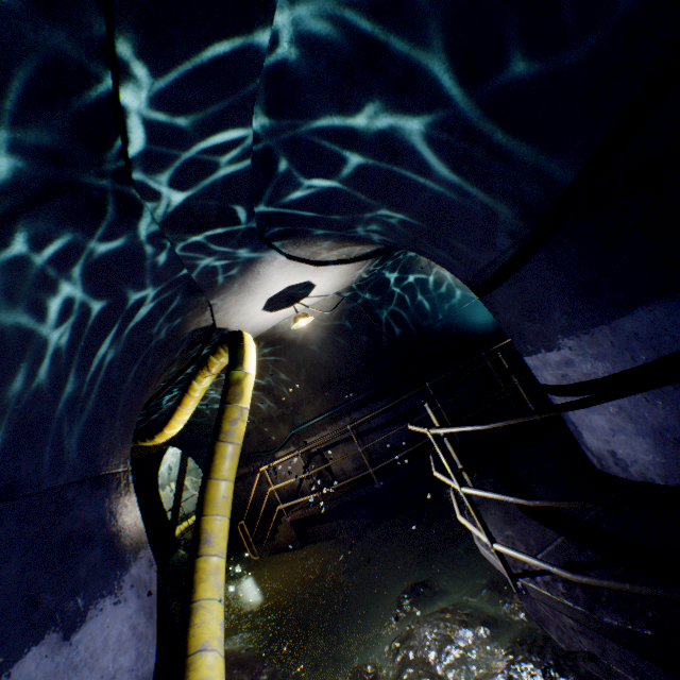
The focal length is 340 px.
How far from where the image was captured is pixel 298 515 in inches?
302

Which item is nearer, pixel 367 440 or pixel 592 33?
pixel 592 33

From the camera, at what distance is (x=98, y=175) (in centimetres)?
225

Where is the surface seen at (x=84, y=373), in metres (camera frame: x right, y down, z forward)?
(-2.42, 0.32, 3.22)

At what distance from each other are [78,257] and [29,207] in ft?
1.88

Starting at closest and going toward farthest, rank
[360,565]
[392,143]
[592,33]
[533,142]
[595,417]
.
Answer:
1. [592,33]
2. [533,142]
3. [392,143]
4. [595,417]
5. [360,565]

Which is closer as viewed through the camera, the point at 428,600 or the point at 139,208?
the point at 139,208

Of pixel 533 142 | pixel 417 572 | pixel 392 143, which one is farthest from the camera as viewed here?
pixel 417 572

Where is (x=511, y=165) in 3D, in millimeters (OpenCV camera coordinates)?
(1276, -1299, 2527)

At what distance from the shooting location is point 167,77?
186 centimetres

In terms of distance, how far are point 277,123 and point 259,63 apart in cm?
51

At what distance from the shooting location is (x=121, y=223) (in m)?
2.70

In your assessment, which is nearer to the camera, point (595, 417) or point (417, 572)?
point (595, 417)

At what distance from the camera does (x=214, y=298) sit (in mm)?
4555

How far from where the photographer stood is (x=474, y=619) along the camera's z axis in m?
3.33

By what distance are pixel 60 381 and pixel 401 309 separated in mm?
6807

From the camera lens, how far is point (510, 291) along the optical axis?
3.15 metres

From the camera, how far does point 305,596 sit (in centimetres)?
606

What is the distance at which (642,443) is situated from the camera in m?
2.71

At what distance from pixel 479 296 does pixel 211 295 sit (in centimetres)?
330

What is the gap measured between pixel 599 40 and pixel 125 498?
5.66 meters

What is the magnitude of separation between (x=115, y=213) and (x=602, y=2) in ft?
11.1

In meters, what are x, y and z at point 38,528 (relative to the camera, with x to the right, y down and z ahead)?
(-2.28, 1.43, 2.57)
